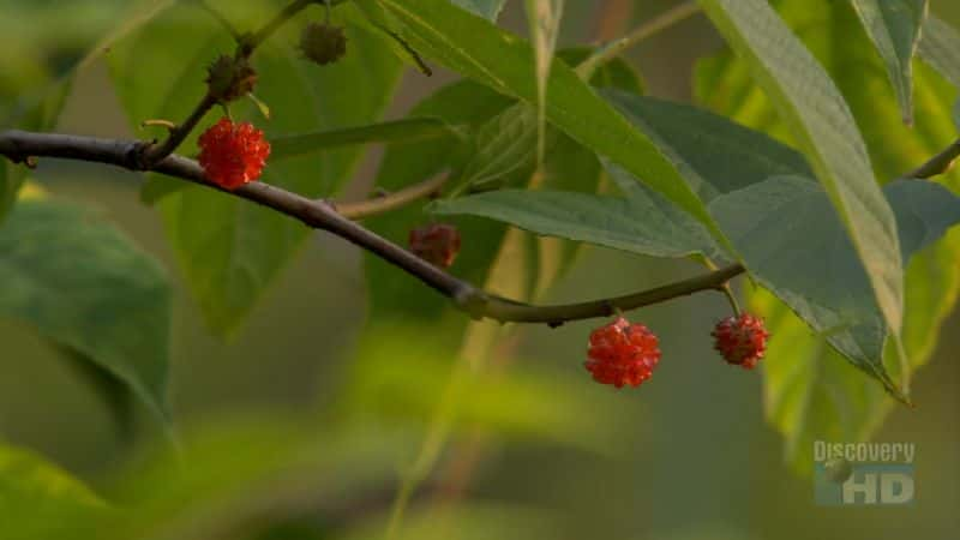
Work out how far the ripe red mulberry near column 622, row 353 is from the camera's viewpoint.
Estimated at 62.4 centimeters.
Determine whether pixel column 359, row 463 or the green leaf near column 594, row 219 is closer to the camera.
Pixel column 359, row 463 is closest.
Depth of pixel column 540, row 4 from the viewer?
Pixel column 540, row 4 sits about 45.7 centimeters away.
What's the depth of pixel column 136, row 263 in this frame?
Around 81.4 centimeters.
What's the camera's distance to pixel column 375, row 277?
About 77.3 centimeters from the camera.
